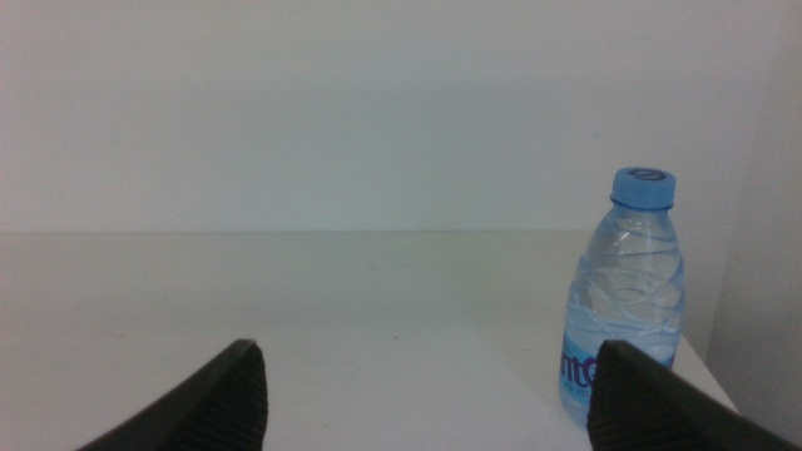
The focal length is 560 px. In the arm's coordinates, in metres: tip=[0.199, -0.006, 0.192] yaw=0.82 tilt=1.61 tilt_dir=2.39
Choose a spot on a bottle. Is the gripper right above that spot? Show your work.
Bottle: at (624, 306)
Spot straight below the gripper: below the image
Offset right in the image ≈ 0.113 m
Offset up in the image ≈ 0.186 m
Image right, in the arm's axes = (cos(yaw), sin(yaw)) = (cos(0.82), sin(0.82)) = (0.682, 0.731)
Image up, in the arm's axes = (-sin(yaw), cos(yaw)) = (-0.731, 0.682)
Move = offset right × image right + offset up × image up = 0.113 × (0.682, 0.731) + 0.186 × (-0.731, 0.682) = (-0.059, 0.209) m
Target = tip + move = (0.199, -0.006) + (-0.059, 0.209) = (0.140, 0.203) m
Distance to move = √((-0.059)² + 0.209²) = 0.217 m
Lined up (within 0.02 m)? 0.217 ≥ 0.02, so no
